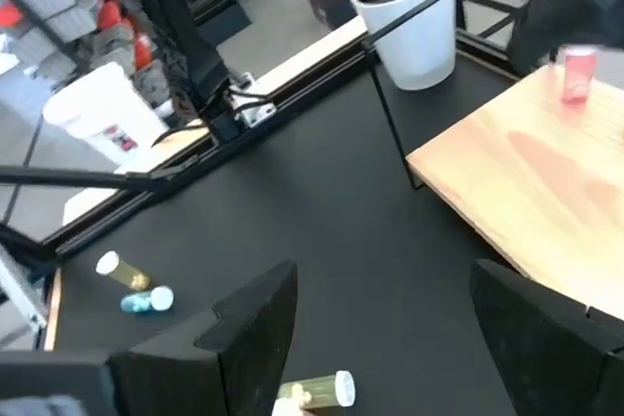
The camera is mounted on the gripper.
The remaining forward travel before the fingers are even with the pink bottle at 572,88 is 278 mm.
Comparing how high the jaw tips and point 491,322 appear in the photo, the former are higher.
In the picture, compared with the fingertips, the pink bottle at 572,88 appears higher.
